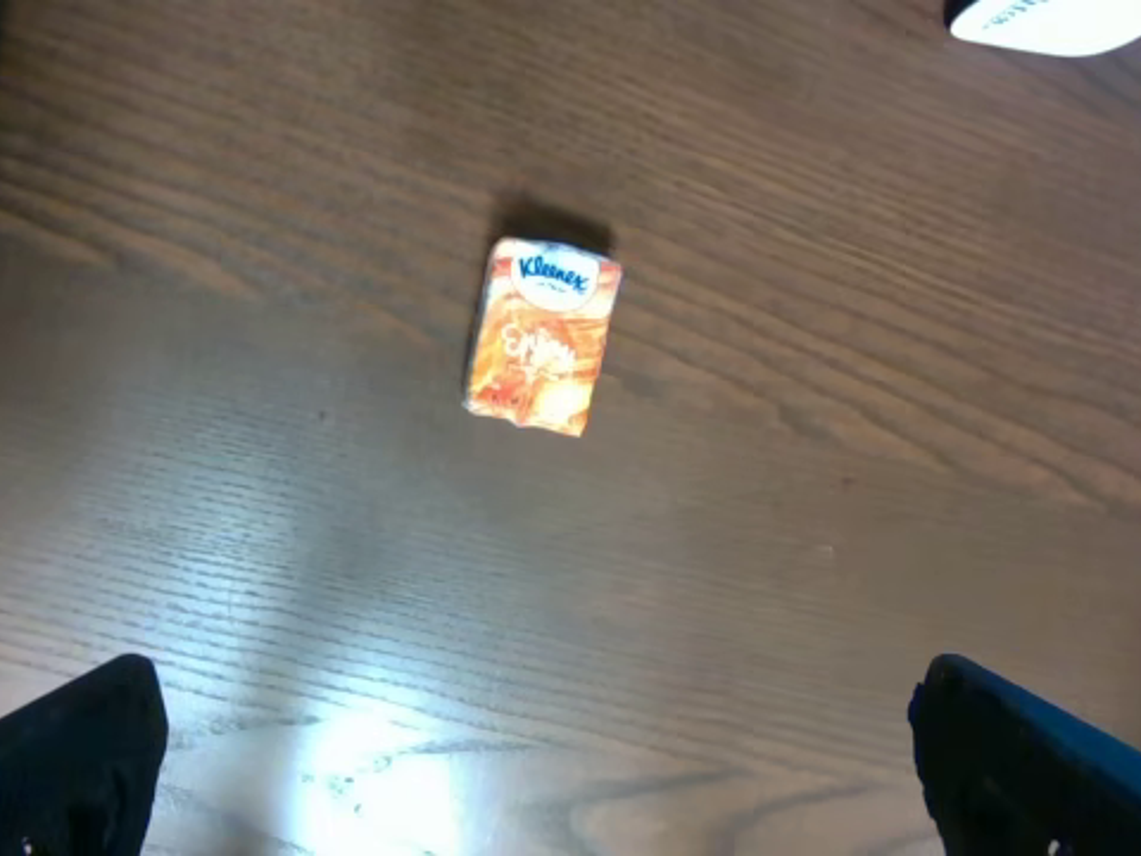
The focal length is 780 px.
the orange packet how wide 0.054 m or so.
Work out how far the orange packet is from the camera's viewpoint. It's roughly 0.311 m from the lens.
